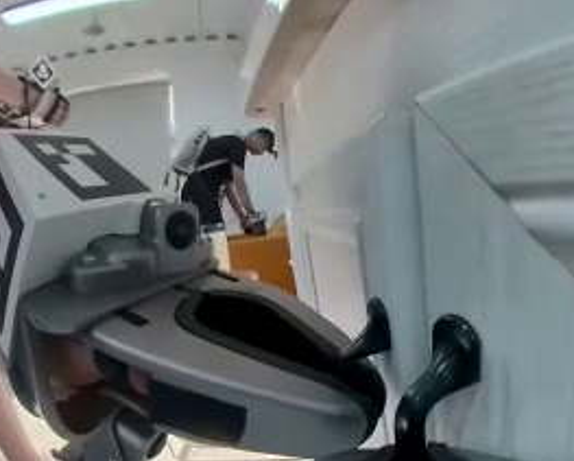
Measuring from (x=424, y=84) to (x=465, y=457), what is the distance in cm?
13.9

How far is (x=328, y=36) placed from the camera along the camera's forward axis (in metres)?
0.213

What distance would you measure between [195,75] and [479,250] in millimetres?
4589

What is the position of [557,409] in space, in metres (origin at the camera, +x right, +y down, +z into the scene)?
(0.077, 0.054, 0.066)

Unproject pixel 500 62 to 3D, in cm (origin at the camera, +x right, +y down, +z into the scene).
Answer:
(5.4, -5.0, 7.4)

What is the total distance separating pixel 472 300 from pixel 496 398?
0.116 feet

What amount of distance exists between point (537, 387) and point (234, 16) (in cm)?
429.0

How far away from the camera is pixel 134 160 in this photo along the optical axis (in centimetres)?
417.4

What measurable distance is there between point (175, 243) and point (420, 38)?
13.0 cm

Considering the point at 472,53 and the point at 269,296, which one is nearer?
the point at 472,53

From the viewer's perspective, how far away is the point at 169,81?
4.095 metres

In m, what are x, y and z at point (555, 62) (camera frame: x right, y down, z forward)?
(0.058, -0.043, 0.057)

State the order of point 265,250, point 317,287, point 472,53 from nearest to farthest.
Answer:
point 472,53 < point 317,287 < point 265,250

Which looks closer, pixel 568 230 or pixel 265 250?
pixel 568 230

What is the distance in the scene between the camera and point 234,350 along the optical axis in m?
0.113

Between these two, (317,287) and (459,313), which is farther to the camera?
(317,287)

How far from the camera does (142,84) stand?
4.163 meters

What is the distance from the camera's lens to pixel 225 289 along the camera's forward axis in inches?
5.93

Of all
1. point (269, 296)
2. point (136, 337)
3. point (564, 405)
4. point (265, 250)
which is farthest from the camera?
point (265, 250)

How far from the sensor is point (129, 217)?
148 millimetres

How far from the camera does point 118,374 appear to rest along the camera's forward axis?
11.6 centimetres

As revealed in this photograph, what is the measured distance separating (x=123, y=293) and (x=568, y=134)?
15.4cm

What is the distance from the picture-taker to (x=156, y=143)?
4.198 meters
